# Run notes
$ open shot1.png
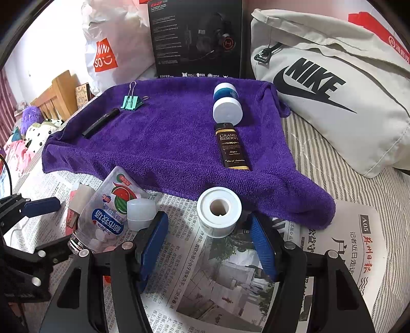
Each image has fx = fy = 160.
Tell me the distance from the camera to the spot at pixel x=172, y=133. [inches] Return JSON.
{"result_in": 7.3}
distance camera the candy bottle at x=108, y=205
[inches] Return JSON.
{"result_in": 3.8}
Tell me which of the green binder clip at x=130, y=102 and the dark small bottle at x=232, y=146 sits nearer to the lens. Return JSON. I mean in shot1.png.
{"result": "dark small bottle"}
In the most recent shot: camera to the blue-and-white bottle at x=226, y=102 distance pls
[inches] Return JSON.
{"result_in": 6.5}
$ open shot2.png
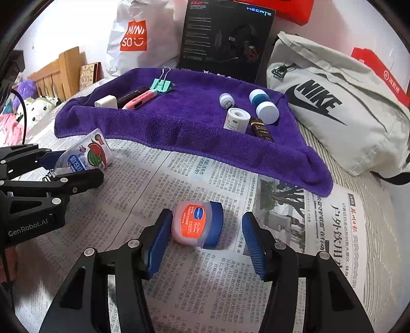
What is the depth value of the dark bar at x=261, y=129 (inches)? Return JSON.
{"result_in": 7.9}
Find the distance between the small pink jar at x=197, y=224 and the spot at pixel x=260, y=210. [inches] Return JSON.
{"result_in": 2.6}
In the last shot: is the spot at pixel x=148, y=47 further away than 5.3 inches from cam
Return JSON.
{"result": true}
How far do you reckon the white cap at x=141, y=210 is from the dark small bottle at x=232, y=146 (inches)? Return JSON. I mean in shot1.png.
{"result_in": 4.0}
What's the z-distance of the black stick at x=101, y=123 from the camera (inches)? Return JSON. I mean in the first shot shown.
{"result_in": 8.3}
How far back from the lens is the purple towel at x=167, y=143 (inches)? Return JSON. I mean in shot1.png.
{"result_in": 6.9}
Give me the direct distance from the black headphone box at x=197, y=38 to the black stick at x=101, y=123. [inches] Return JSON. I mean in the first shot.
{"result_in": 9.9}
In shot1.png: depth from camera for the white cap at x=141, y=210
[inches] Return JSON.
{"result_in": 4.1}
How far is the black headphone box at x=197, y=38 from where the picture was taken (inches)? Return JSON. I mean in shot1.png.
{"result_in": 9.2}
